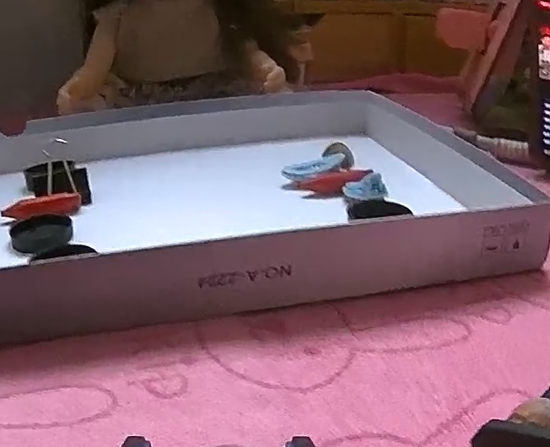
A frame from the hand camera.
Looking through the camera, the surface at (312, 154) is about 43.2cm away.
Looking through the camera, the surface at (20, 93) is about 53.1cm away.
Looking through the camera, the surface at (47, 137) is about 41.9cm away.
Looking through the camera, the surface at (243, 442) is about 18.5cm away.
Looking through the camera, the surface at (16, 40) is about 52.3cm away.
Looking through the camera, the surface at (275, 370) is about 21.9cm away.
